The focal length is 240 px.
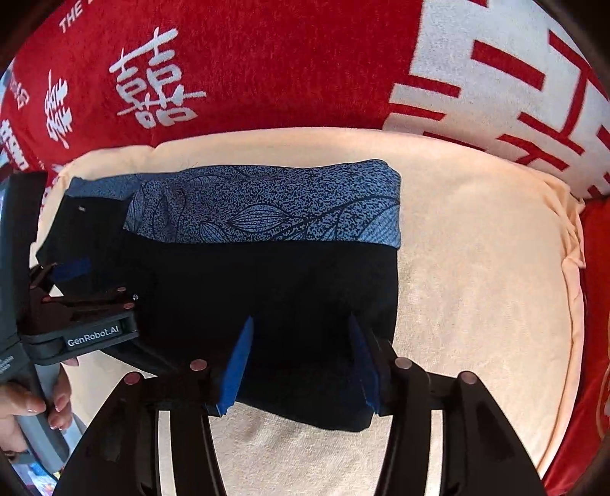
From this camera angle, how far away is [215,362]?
0.263ft

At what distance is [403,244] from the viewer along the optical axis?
156 mm

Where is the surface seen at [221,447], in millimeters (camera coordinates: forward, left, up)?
(130, 61, -145)

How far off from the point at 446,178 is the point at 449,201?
0.02 metres

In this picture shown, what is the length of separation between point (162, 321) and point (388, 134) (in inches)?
9.58

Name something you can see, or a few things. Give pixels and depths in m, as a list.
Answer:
- cream towel (477, 267): 0.139 m
- red blanket (286, 57): 0.135 m

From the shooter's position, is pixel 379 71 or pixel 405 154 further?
pixel 405 154

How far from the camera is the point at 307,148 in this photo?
7.83 inches

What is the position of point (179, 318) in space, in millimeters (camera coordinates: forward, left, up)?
(135, 79, -39)

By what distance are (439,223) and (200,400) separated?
0.596 feet

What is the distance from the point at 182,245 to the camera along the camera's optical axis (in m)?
0.16

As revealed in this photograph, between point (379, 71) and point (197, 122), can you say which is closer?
point (379, 71)

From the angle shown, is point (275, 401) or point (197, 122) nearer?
point (275, 401)

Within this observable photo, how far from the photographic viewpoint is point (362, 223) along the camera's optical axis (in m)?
0.13

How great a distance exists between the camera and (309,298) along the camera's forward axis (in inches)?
4.92

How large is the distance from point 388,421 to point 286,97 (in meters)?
0.27

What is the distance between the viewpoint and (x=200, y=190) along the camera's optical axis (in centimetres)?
16.7

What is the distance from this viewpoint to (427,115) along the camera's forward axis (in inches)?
6.06
